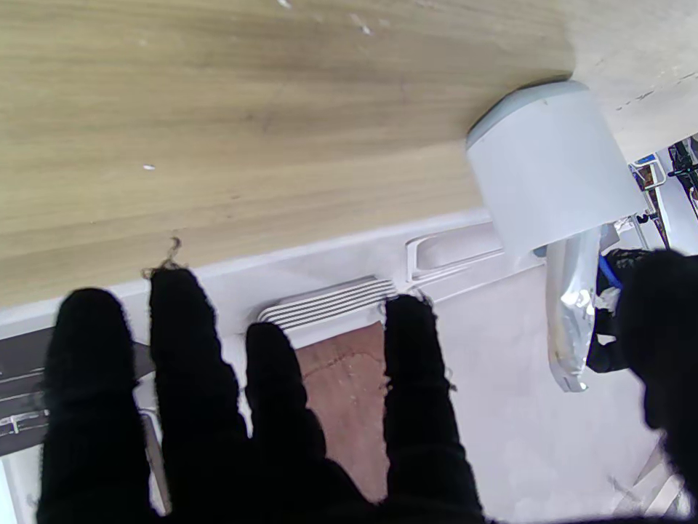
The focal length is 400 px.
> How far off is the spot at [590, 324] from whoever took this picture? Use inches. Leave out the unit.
10.6
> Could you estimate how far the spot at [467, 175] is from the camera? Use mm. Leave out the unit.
501
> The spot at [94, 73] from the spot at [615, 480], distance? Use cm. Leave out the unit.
103.8
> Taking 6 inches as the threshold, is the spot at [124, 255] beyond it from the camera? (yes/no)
yes
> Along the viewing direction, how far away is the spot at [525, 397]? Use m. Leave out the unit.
0.748
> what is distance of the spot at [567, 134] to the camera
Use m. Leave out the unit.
0.280
